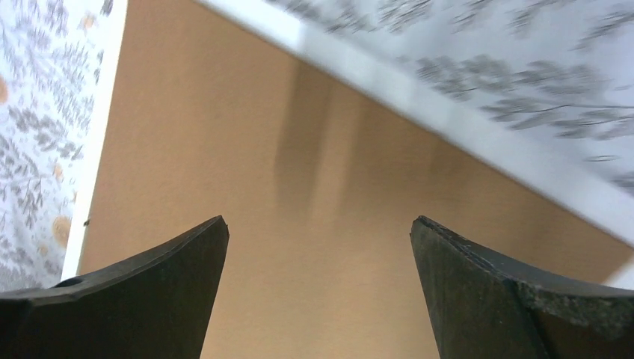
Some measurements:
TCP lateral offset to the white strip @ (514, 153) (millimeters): 104 to the right
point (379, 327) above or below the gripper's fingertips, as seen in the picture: below
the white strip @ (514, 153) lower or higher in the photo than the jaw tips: higher
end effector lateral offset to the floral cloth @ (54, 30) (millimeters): 229 to the left
